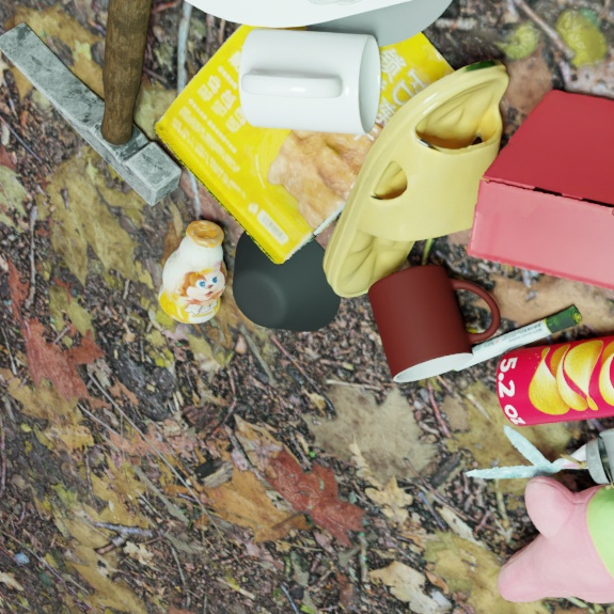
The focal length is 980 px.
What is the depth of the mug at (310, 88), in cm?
72.9
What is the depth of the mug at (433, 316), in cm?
85.2
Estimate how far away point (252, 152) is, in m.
0.777
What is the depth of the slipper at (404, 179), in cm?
79.2
